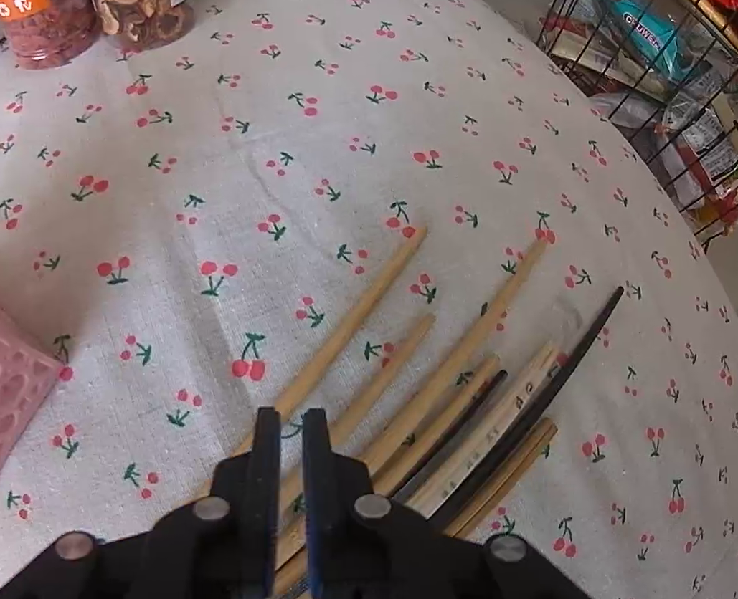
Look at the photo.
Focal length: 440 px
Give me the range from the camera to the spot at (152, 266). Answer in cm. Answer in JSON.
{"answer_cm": 15.4}
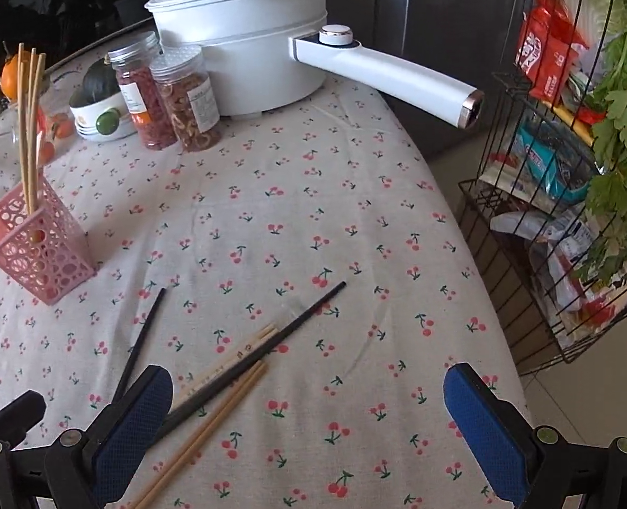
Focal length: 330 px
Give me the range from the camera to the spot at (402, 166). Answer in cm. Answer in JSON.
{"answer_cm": 32.6}
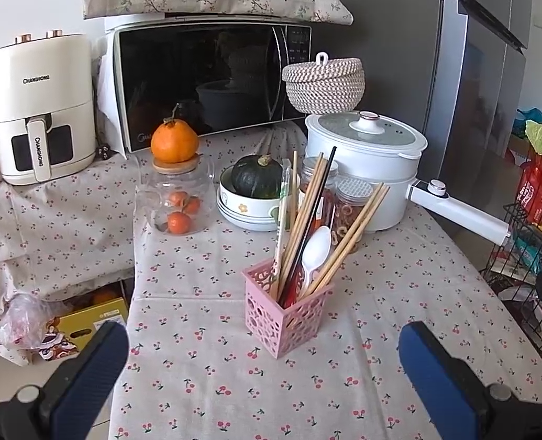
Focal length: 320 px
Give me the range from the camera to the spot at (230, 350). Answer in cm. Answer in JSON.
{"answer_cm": 37.4}
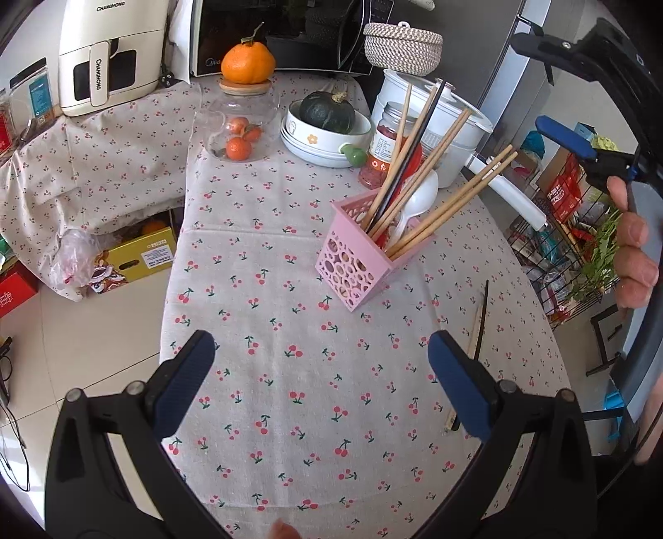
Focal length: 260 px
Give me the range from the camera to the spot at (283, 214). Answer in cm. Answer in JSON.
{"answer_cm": 32.9}
